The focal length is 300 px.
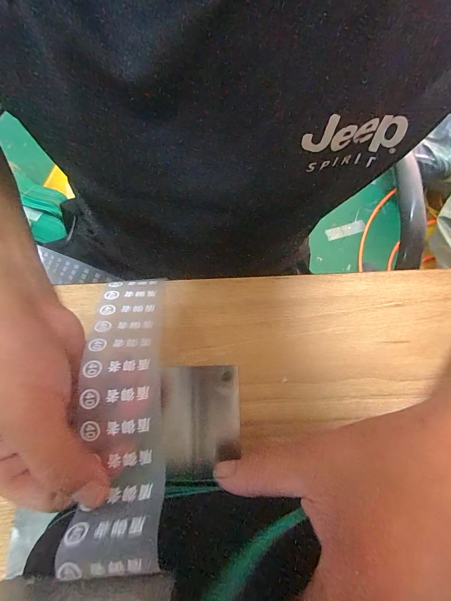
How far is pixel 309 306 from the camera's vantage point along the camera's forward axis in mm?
236

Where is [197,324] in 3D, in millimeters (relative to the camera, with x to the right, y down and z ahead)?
(-21, 19, 231)

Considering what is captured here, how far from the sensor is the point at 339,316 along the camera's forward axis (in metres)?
0.23

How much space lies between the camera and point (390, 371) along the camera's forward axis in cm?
22.2

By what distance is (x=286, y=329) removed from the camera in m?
0.23

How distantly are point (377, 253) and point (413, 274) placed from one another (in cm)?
93.3

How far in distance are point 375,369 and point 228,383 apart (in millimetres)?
108

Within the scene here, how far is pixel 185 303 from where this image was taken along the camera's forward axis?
0.24 m

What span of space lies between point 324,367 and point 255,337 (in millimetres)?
54

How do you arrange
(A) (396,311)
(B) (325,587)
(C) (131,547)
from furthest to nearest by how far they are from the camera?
(A) (396,311) → (C) (131,547) → (B) (325,587)

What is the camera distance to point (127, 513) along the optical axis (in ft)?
0.48

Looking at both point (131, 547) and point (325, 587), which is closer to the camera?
point (325, 587)

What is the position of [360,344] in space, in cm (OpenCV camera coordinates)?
(10.1, 3.3, 22.7)

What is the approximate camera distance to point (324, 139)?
185 mm

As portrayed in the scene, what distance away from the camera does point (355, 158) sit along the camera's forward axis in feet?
0.69

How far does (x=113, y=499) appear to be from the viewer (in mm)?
153

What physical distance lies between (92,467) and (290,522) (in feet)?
0.32

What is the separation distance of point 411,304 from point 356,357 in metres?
0.06

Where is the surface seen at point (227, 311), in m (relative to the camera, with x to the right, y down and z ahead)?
(0.002, 0.009, 0.235)

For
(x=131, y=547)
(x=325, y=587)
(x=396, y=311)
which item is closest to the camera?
(x=325, y=587)

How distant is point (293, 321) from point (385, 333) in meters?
0.07

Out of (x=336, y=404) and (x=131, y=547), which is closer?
(x=131, y=547)

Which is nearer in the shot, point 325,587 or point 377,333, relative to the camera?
point 325,587
